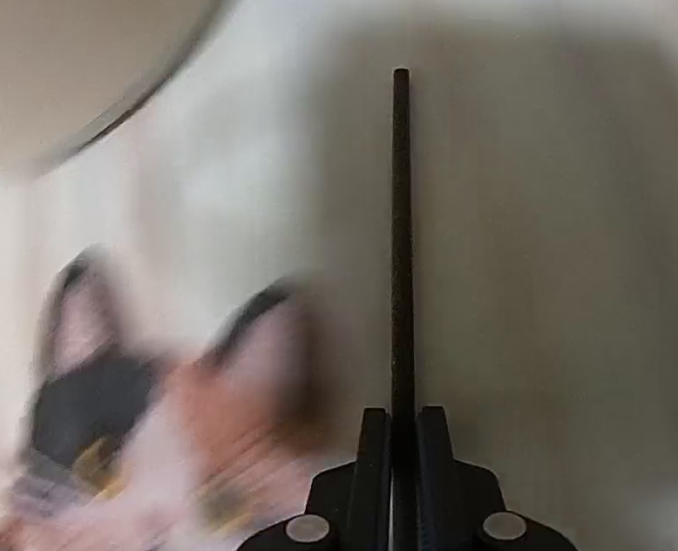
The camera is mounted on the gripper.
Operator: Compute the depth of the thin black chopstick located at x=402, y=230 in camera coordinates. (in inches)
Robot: I'd estimate 5.9 inches.
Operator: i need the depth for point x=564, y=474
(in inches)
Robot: Somewhere near 5.3 inches.
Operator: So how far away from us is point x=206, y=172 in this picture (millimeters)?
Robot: 169 millimeters, roughly.
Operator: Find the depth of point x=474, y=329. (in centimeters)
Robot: Roughly 14.7 centimeters.
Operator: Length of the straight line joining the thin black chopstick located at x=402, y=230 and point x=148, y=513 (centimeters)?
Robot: 12.0 centimeters
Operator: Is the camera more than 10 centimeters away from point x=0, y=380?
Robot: Yep.
